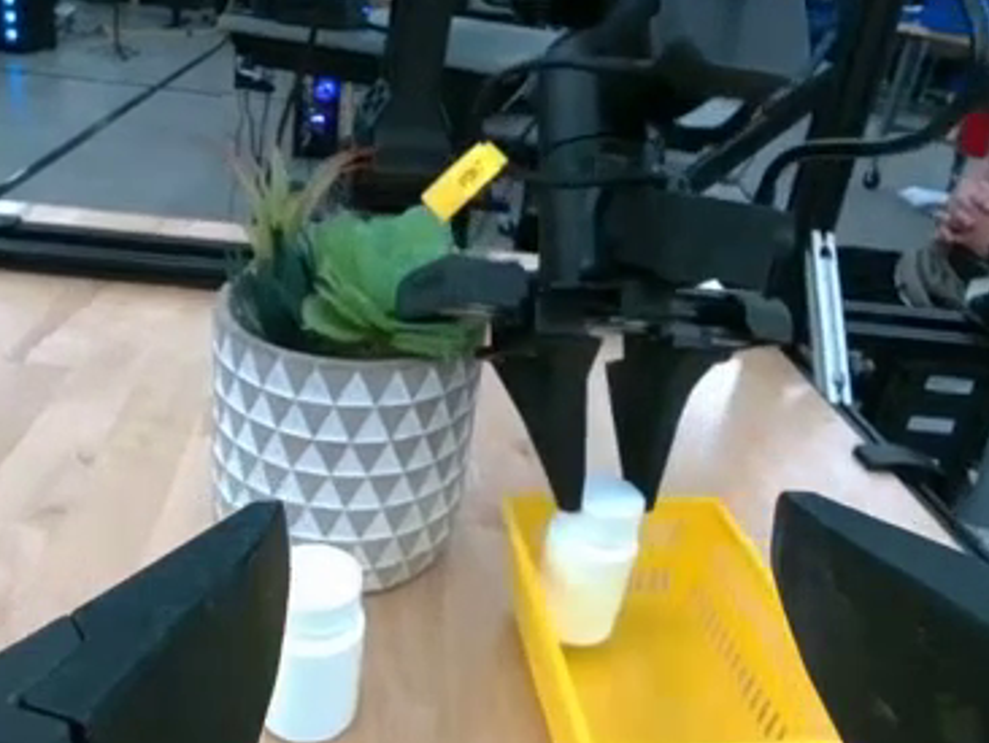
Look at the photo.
What lateral offset separates the white bottle near x=314, y=701 from the gripper's fingertips?
I'd say 6.1 cm to the left.
How far left or right should I steer the arm to line up with the pale triangle-patterned pot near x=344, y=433?
5.5 cm to the left or so.
would 60 cm of forward travel leave the gripper short of the pale triangle-patterned pot
Write 1 for yes and 0 for no.
0
After a 8 cm push forward along its pointing axis, is the end effector still shy of the white bottle near x=314, y=701? Write 1 for yes and 0 for no.
1
